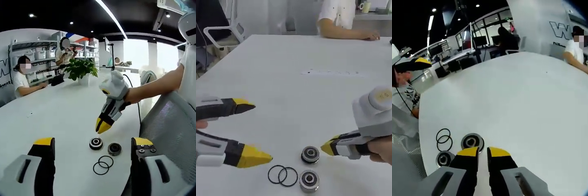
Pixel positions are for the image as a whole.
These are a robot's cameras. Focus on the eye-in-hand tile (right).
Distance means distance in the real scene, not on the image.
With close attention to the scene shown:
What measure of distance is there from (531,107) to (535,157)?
126mm

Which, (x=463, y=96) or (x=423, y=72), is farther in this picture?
(x=423, y=72)

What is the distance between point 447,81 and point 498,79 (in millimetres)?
293

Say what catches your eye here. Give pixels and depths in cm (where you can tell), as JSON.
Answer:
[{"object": "wheel", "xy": [472, 141], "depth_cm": 13.6}, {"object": "rings", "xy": [444, 139]}]

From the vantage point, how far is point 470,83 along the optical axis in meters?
0.365

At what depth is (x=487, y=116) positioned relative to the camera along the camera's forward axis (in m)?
0.202

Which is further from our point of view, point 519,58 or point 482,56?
point 482,56

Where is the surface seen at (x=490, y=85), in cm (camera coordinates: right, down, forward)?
(0.1, -4.8, 32.1)

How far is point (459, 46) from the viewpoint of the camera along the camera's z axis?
14.654 feet

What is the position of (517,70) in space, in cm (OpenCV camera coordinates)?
(13.6, -13.4, 39.7)

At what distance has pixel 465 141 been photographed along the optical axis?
0.137 metres

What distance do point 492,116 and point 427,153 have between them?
186 mm

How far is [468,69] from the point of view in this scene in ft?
1.793

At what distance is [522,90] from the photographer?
0.868ft

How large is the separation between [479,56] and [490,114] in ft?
2.186

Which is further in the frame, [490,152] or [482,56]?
[482,56]

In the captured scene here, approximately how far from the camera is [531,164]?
0.332 ft

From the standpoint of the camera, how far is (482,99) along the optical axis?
0.258 meters
